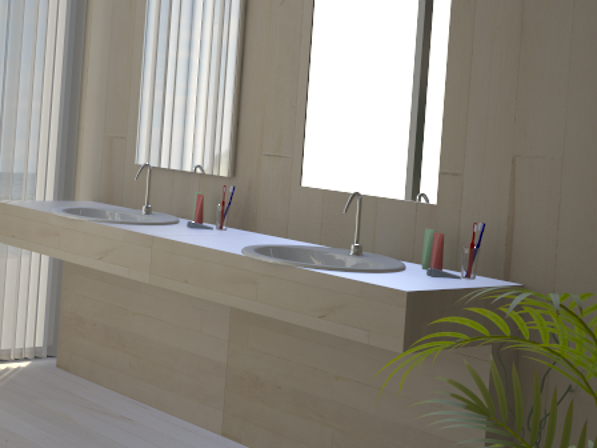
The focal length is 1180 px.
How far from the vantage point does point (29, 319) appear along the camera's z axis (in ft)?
17.9

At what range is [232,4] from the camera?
15.5 ft

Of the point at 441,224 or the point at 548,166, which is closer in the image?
the point at 548,166

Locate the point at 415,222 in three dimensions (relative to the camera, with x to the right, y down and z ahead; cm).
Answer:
(39, -1, 407)

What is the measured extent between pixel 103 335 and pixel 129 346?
202 mm

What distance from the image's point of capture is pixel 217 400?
4624mm

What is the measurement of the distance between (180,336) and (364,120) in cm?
122

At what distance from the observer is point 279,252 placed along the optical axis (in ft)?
13.6

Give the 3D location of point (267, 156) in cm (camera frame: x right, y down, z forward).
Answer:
(-12, -26, 460)

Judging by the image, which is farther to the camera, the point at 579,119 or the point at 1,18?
the point at 1,18

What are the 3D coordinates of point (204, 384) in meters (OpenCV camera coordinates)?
(-0.37, 0.63, 4.68)

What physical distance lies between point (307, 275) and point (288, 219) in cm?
85

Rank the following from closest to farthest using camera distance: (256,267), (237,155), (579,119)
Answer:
(579,119) < (256,267) < (237,155)

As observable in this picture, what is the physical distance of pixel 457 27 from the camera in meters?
3.92

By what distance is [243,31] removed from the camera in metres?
4.69

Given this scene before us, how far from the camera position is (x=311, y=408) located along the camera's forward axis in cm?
425

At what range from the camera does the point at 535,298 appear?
374cm

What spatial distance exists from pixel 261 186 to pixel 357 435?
1.06 metres

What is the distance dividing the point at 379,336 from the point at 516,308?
0.52m

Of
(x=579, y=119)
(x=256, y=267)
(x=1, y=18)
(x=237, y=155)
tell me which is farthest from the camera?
(x=1, y=18)

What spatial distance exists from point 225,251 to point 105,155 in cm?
163

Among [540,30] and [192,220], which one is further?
[192,220]

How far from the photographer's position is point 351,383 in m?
4.11
